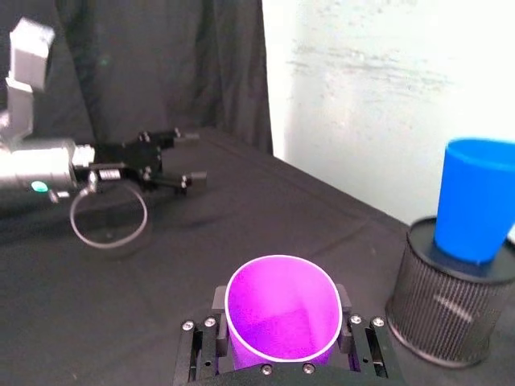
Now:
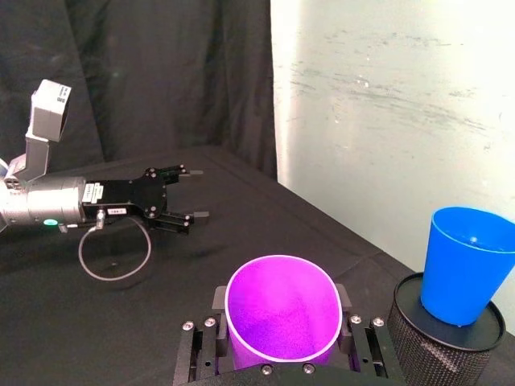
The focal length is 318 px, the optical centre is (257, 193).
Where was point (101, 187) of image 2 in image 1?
[92, 150]
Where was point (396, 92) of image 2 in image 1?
[392, 61]
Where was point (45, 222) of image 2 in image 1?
[34, 186]
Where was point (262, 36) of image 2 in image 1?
[254, 13]
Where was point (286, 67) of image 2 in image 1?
[279, 47]
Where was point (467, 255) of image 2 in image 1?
[487, 177]
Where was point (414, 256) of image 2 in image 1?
hidden
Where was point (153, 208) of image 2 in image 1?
[148, 169]
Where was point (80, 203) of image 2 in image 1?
[71, 165]
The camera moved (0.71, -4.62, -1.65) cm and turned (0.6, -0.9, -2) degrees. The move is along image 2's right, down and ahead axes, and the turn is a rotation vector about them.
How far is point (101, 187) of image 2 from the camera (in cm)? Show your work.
Match in image 1: (92, 150)
Lens distortion: small
Without the rotation = (92, 150) rotated by (-0.6, 0.9, 2) degrees = (100, 148)
Parallax in y = 148 - 187 = -39 px
Pixels from centre = 148 - 193 = -45 px
Depth = (focal length * move down - pixels from centre * move ahead) / parallax = (318 * (-4.62) - (-45) * (-1.65)) / (-39) = (-1469.16 - 74.25) / (-39) = -1543.41 / (-39) = 39.6 cm
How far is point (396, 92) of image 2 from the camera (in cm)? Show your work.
Match in image 1: (392, 61)
Lens distortion: small
Without the rotation = (392, 61) rotated by (-0.6, 0.9, 2) degrees = (402, 69)
Parallax in y = 69 - 92 = -23 px
Pixels from centre = 69 - 193 = -124 px
Depth = (focal length * move down - pixels from centre * move ahead) / parallax = (318 * (-4.62) - (-124) * (-1.65)) / (-23) = (-1469.16 - 204.6) / (-23) = -1673.76 / (-23) = 72.8 cm
